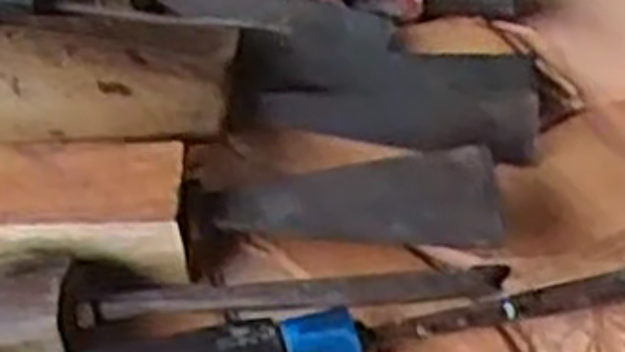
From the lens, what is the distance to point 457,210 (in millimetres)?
401

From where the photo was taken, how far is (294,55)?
44.6cm

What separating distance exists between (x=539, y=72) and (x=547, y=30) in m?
0.024

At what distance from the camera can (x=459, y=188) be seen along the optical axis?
1.324ft

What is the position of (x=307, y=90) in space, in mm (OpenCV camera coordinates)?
(-2, -28, 431)

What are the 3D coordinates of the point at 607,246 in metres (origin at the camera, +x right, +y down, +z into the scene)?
(0.090, 0.021, 0.417)

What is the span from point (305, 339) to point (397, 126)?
0.286 ft

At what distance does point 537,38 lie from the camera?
472 mm

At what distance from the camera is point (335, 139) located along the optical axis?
432 millimetres

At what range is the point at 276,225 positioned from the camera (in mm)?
402

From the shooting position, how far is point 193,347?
37.5 centimetres

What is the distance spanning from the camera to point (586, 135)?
1.454 ft

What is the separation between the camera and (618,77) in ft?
1.512

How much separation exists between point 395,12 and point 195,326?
0.154 meters

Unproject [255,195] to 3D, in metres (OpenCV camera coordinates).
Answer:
(-0.018, 0.006, 0.405)
